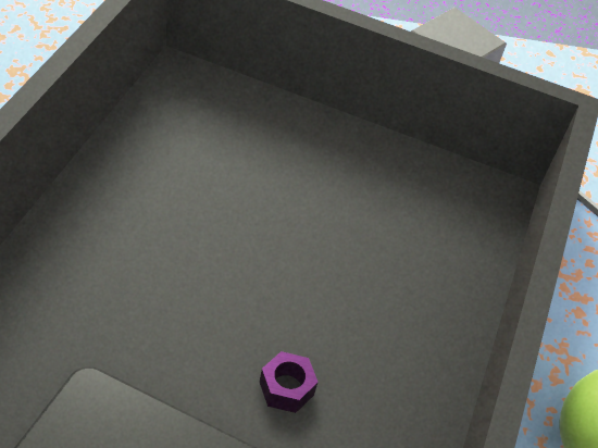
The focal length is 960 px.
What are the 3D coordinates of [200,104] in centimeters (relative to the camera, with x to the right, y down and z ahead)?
(-6.5, -7.9, 63.4)

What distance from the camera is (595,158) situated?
25.96 inches

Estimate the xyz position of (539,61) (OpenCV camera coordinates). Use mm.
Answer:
(184, -124, 722)

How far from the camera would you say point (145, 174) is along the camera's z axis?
1.925 ft

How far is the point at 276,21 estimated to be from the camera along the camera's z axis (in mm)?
617

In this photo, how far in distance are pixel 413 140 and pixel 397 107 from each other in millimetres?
27

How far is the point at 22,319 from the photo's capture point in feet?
1.669

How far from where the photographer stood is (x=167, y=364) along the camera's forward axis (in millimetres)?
503

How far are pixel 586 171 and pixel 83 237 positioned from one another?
33.8 cm

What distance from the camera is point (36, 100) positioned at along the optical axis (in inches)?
20.20

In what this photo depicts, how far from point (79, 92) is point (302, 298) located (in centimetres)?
17.7

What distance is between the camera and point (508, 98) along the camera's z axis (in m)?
0.591

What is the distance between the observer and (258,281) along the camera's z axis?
1.792 feet

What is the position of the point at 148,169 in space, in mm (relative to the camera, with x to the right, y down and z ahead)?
(-92, -34, 590)

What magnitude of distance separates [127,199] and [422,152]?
0.197 m

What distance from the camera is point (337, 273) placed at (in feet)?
1.830
